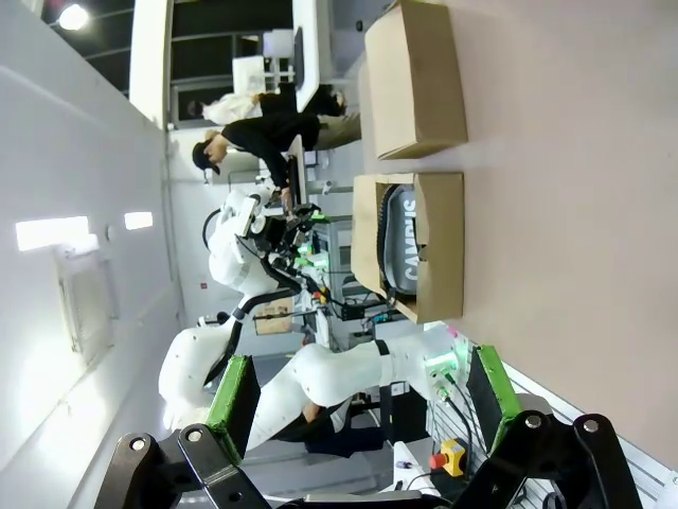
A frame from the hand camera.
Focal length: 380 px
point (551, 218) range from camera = 0.40 m
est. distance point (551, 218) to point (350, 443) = 2.84 m
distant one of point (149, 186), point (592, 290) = point (149, 186)
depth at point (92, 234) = 2.77 m
